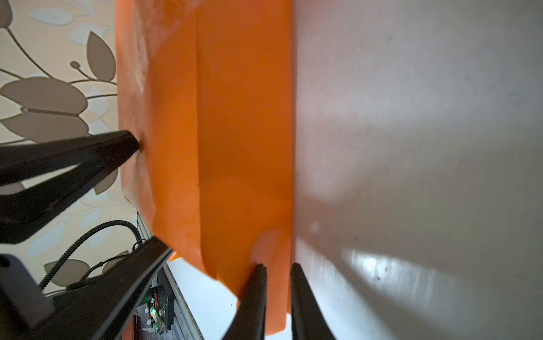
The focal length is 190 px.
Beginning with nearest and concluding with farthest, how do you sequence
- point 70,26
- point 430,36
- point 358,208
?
point 430,36
point 358,208
point 70,26

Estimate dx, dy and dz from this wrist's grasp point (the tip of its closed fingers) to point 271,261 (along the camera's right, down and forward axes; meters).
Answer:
(-0.003, -0.001, 0.012)

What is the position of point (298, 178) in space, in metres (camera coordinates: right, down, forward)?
(0.014, 0.007, 0.117)

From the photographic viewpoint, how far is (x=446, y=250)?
69 millimetres

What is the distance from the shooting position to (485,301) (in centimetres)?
6.2

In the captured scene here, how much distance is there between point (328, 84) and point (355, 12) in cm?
2.9

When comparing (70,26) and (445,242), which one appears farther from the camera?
(70,26)

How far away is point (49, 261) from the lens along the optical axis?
51.3 centimetres

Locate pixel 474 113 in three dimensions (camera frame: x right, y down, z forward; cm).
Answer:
(6.3, -1.6, 6.0)

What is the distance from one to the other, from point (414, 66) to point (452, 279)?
7.3 cm

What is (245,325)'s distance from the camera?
0.060 meters

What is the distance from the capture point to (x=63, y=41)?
47.0 centimetres

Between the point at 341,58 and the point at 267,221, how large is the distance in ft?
0.276

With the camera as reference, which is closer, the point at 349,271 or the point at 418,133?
the point at 418,133

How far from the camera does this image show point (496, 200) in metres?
0.059

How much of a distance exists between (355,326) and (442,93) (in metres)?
0.103

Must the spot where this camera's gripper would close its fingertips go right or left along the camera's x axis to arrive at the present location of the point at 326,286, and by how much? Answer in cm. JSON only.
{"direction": "right", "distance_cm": 2.7}

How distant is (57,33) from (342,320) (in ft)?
2.533

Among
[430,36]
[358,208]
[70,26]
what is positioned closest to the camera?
[430,36]

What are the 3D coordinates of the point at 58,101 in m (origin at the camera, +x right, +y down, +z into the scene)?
(-0.550, -0.153, 0.479)

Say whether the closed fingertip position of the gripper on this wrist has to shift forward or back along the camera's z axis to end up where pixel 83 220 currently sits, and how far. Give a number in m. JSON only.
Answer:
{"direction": "forward", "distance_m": 0.451}

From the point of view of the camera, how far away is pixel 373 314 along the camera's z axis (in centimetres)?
8.8

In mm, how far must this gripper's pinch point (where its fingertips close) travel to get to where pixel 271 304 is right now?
27

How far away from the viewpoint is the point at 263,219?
10.1 centimetres

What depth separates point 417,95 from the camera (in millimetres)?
70

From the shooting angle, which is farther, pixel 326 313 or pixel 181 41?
pixel 326 313
